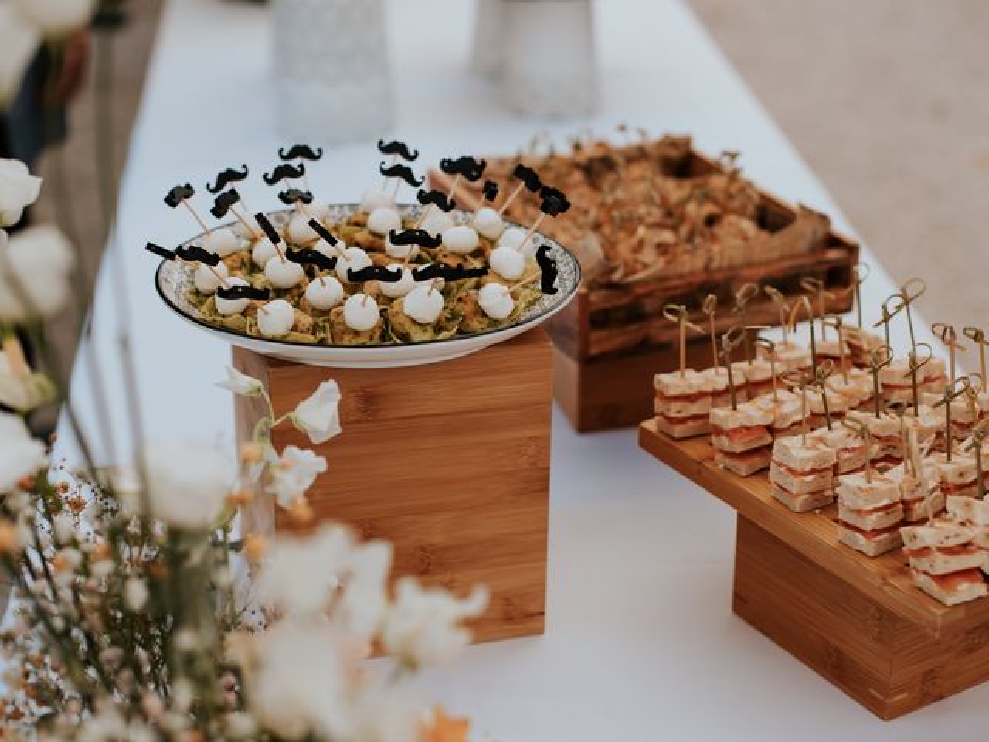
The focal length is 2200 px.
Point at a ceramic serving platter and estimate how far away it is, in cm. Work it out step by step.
Location: (380, 353)
Edges: (180, 316), (575, 294)
Apparent size = √((575 - 180)² + (316 - 294)²) = 396 px
Actual size ≈ 26.1 cm
Depth = focal length · actual size / apparent size = 2200 · 26.1 / 396 = 145.0 cm
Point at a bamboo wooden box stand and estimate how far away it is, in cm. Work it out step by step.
Location: (435, 469)
Edges: (234, 351), (546, 546)
Apparent size = √((546 - 234)² + (546 - 351)²) = 368 px
Actual size ≈ 25.0 cm
Depth = focal length · actual size / apparent size = 2200 · 25.0 / 368 = 149.5 cm
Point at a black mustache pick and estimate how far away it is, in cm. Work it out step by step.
Location: (447, 272)
Edges: (413, 272), (487, 272)
Apparent size = 487 - 413 = 74 px
Actual size ≈ 4.8 cm
Depth = focal length · actual size / apparent size = 2200 · 4.8 / 74 = 142.7 cm
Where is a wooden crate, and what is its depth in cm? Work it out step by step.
Location: (643, 326)
Edges: (560, 357), (850, 240)
Apparent size = √((850 - 560)² + (357 - 240)²) = 313 px
Actual size ≈ 26.1 cm
Depth = focal length · actual size / apparent size = 2200 · 26.1 / 313 = 183.5 cm
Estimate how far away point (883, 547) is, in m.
1.40
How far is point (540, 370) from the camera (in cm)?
149.4
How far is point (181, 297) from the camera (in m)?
1.50
